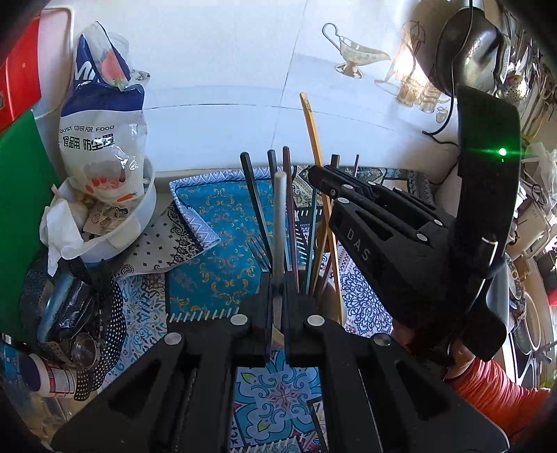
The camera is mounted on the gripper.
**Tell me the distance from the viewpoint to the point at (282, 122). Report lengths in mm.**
I'd estimate 327 millimeters.

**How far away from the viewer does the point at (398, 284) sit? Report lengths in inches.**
Around 3.0 inches.

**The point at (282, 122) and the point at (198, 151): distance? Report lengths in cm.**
It comes to 15.0 centimeters.

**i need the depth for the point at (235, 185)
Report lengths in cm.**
The camera is 39.0 centimeters from the point at (235, 185).

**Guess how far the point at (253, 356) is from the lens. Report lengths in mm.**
About 65 millimeters from the camera.

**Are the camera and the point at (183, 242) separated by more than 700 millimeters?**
no

